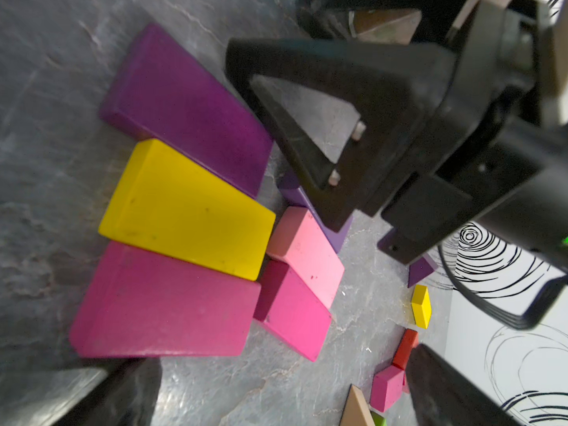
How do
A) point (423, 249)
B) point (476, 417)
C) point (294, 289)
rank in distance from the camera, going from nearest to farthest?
point (476, 417) → point (423, 249) → point (294, 289)

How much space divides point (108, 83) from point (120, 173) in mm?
26

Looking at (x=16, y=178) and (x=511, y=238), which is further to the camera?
(x=511, y=238)

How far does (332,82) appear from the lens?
0.076 metres

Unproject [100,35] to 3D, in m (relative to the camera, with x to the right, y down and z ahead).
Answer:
(-0.055, -0.049, 0.077)

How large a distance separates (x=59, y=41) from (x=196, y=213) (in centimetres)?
5.7

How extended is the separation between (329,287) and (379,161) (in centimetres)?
10.6

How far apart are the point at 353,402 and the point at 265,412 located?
0.114 m

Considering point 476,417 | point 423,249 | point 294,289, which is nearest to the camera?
point 476,417

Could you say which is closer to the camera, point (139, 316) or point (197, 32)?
point (139, 316)

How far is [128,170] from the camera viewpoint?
3.08 inches

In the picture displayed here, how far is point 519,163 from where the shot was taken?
0.061m

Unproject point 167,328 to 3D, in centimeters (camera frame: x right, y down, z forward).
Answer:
(-3.8, 3.5, 8.6)

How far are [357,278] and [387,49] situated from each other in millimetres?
189

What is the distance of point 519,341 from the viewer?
0.624m

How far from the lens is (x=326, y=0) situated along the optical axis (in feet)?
0.432

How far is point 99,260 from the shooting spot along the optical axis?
0.269 ft

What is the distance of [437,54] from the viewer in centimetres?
6.6

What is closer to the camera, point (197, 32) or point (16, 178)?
point (16, 178)

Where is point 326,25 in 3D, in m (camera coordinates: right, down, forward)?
(0.023, -0.095, 0.141)

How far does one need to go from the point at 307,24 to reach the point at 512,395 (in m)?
0.836

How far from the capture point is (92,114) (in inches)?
3.03

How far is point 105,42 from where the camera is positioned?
0.078 metres
